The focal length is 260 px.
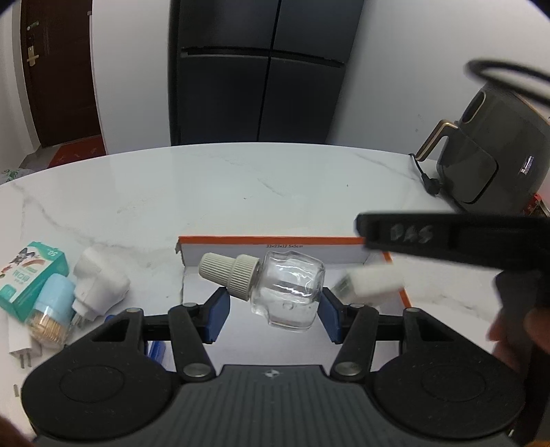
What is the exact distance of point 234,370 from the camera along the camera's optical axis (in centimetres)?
6.0

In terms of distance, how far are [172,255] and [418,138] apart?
96.9 cm

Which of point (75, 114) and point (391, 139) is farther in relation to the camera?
point (75, 114)

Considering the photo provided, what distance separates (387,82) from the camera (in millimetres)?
917

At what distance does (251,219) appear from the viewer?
0.354m

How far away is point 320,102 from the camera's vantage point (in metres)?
1.222

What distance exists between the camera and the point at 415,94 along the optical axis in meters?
0.793

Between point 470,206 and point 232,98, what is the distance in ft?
3.560

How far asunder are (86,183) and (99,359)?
1.391ft

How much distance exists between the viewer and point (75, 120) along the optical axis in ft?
4.955

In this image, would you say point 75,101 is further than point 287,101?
Yes

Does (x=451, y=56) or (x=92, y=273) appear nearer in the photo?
(x=92, y=273)

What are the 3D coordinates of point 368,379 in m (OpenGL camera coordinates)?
(0.025, -0.038, -0.058)

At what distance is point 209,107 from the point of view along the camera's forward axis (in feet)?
3.610

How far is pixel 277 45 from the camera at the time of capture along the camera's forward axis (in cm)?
94.9

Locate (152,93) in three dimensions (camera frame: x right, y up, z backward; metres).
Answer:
(-0.548, 0.641, -0.932)

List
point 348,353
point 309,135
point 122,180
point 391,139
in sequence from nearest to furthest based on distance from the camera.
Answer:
1. point 348,353
2. point 122,180
3. point 391,139
4. point 309,135

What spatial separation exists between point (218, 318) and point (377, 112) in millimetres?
1215

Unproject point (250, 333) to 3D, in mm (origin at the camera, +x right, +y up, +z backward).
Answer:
(-25, -97, -244)

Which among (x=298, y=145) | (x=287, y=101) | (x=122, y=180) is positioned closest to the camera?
(x=122, y=180)

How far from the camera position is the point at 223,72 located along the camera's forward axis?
98.3 cm

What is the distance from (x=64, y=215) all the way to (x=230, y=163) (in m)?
0.298

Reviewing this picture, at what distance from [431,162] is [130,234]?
69.1 centimetres
